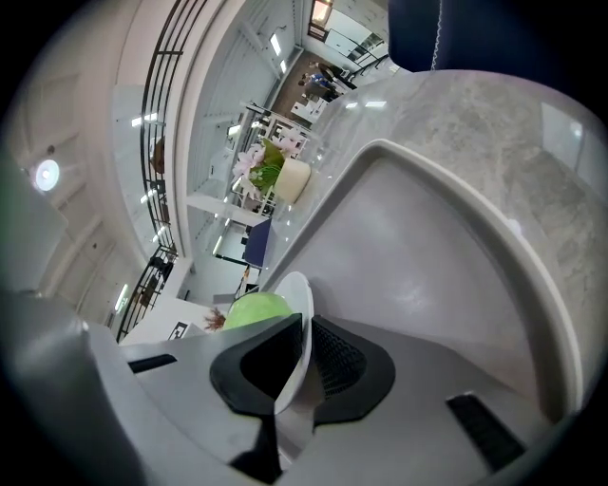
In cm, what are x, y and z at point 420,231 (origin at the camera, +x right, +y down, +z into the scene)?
(7.1, -1.0, 7.5)

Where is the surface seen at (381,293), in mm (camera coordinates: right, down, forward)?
(51, 32, 89)

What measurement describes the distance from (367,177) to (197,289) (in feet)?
18.352

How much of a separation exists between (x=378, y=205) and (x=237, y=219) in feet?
11.179

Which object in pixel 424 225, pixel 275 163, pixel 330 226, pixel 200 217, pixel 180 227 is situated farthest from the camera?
pixel 200 217

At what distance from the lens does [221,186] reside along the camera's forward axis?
338.3cm

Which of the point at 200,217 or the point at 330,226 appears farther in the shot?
the point at 200,217

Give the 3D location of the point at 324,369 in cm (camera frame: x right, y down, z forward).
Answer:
(1.3, 8.4, 8.0)

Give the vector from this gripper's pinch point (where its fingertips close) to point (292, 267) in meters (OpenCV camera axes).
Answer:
(-0.016, -0.019, 0.131)

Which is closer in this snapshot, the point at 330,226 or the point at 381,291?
the point at 381,291

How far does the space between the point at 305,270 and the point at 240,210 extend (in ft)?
10.526

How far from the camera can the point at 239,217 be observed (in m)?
3.011

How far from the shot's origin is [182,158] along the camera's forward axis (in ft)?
6.027

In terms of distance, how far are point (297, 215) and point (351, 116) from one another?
26.6 cm

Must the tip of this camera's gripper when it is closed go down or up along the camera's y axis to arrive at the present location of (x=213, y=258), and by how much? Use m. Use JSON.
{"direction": "down", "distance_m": 0.357}

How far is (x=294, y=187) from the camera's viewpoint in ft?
1.235

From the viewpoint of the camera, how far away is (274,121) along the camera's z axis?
1750 mm

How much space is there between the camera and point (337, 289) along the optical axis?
0.426 ft

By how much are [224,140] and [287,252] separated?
4560 millimetres

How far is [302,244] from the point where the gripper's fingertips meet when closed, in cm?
12.0

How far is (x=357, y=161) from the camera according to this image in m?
0.125

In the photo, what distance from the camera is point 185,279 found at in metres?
3.633

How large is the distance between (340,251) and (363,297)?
0.053 metres

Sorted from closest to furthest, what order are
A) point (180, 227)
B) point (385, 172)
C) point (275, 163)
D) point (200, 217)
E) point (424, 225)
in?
point (424, 225)
point (385, 172)
point (275, 163)
point (180, 227)
point (200, 217)

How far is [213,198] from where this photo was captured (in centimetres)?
271.9

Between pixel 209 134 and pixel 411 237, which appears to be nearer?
pixel 411 237

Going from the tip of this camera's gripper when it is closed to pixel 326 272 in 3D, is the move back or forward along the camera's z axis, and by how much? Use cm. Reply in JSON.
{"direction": "forward", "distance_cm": 4.6}
